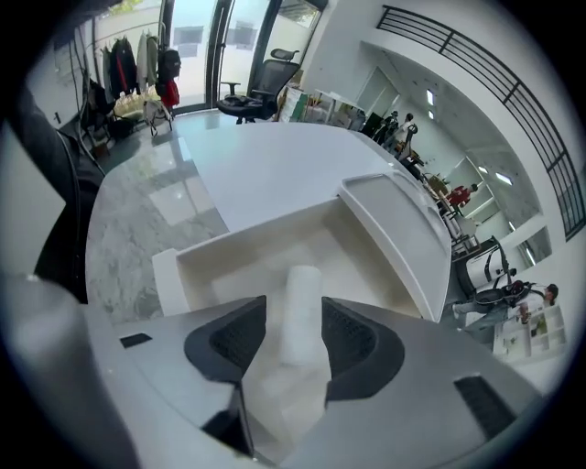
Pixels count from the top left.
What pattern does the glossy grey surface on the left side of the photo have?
It has a mottled, marble-like pattern in shades of grey and white.
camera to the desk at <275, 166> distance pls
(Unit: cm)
27.4 cm
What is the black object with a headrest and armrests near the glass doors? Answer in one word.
Chair
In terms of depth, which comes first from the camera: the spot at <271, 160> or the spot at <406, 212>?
the spot at <406, 212>
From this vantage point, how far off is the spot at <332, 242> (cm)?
23.2 cm
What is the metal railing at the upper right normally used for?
It is used to keep people from falling off the edge of the upper level.
